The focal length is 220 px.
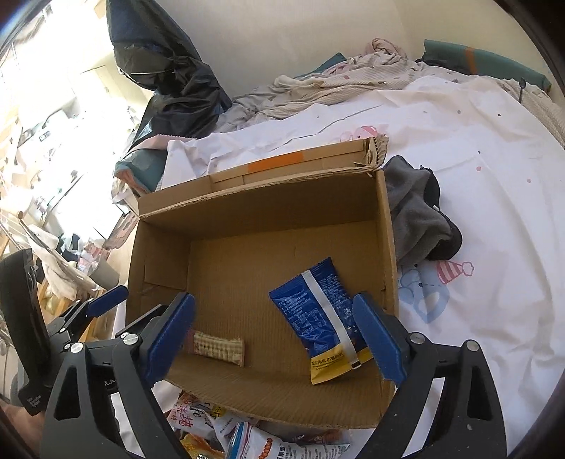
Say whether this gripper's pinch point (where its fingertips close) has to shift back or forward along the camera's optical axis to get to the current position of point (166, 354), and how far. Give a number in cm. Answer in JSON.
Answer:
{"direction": "back", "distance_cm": 5.8}

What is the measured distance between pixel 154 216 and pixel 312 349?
22.9cm

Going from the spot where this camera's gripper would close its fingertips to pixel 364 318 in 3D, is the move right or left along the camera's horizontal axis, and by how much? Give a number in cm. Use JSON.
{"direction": "right", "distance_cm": 4.3}

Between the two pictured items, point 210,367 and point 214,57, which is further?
point 214,57

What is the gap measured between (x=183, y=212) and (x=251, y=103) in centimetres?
103.7

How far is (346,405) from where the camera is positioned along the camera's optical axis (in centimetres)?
12.2

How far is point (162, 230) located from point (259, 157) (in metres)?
0.331

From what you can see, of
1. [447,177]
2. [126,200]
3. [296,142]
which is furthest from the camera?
[126,200]

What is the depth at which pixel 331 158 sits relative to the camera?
304mm

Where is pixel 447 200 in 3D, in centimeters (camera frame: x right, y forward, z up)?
(24.8, 23.5, 4.9)

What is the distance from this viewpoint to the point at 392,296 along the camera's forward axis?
0.375 ft

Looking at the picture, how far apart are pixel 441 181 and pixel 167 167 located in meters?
0.613

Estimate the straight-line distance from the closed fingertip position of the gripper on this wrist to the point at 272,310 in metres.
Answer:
0.121

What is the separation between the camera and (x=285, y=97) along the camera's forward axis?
0.905 metres

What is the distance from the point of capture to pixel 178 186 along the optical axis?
31.8cm

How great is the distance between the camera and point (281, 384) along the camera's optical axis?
177mm

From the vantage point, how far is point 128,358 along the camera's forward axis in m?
0.055

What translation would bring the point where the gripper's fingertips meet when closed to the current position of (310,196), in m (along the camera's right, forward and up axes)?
(0.030, 0.052, 0.069)

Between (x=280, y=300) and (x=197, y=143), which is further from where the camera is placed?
(x=197, y=143)

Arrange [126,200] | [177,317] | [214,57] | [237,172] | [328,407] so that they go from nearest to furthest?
1. [177,317]
2. [328,407]
3. [237,172]
4. [126,200]
5. [214,57]

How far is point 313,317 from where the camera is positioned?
19.7 centimetres

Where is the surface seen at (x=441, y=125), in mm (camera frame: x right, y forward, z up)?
(374, 332, 244)

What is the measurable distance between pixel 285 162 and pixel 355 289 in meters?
0.220

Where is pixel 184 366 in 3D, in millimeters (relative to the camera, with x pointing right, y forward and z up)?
(-106, 207, -155)

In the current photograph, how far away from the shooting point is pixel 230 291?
270 millimetres

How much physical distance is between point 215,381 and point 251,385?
0.119ft

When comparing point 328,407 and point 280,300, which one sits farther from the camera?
point 280,300
